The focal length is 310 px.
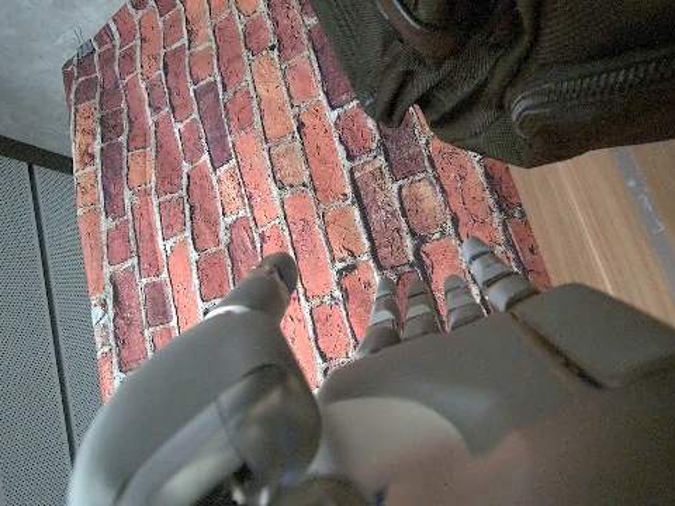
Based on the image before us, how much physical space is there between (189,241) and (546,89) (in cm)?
67.0

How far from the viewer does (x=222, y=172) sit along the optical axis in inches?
26.00

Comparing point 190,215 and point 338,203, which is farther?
point 190,215

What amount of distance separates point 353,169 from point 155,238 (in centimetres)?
43.6

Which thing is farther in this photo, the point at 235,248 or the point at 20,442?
the point at 20,442

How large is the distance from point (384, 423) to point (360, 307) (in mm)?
447

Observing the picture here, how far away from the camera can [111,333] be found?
0.670 m

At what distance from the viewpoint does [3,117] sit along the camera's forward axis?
4.116 ft

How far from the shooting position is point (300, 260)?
1.835 ft

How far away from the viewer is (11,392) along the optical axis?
110.8cm

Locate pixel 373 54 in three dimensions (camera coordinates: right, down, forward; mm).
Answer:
(30, -146, 251)

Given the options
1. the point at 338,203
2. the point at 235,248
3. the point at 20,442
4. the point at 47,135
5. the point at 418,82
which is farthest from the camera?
the point at 47,135

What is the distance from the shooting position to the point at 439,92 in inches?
7.87

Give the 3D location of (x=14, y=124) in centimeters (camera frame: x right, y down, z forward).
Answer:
(-117.5, -43.2, 129.6)

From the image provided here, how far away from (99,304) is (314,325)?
47.4 centimetres

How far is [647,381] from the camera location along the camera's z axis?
47 mm

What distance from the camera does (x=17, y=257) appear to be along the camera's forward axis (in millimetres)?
1247

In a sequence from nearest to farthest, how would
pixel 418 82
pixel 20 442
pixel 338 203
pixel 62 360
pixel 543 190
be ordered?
pixel 418 82
pixel 543 190
pixel 338 203
pixel 20 442
pixel 62 360

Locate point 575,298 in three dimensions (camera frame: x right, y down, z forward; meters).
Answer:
(0.055, 0.010, 0.067)

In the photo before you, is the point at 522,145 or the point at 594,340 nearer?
the point at 594,340

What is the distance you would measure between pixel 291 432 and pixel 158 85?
2.992 ft

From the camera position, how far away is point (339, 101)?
1.917 ft

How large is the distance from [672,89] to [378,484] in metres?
0.109
